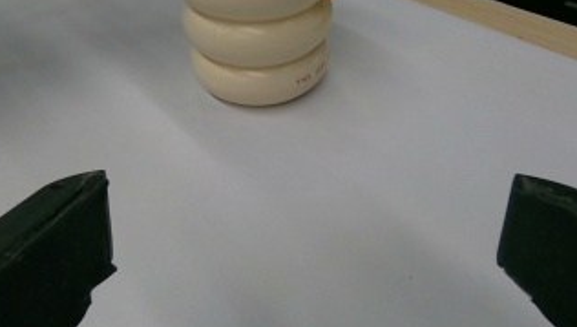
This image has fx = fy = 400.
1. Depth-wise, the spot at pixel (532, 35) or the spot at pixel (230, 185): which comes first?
The spot at pixel (230, 185).
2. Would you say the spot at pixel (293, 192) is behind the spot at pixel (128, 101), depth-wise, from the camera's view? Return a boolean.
False
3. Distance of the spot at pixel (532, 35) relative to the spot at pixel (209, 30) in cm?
31.0 centimeters.
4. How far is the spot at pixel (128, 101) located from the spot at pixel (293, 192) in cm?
14.9 centimeters.
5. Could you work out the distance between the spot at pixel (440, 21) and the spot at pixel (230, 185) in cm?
25.1 centimeters.
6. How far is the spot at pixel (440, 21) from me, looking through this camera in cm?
35.6 centimeters.
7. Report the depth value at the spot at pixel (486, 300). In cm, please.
18.7 centimeters.
